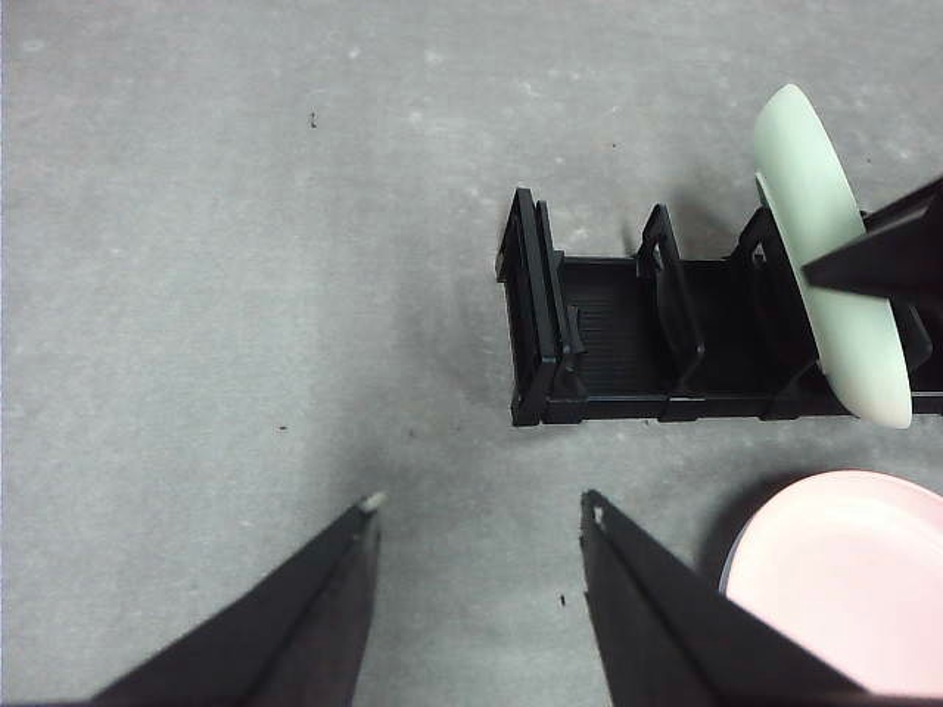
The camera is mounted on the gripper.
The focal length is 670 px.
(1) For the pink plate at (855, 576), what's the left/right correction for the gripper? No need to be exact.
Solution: right by 0.21 m
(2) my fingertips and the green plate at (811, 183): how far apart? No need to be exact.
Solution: 0.26 m
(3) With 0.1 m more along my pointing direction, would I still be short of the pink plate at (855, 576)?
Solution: yes
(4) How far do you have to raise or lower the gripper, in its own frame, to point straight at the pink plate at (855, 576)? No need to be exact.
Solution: down by 0.18 m
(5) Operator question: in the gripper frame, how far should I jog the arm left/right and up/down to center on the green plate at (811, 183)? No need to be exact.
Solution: right by 0.15 m, up by 0.04 m
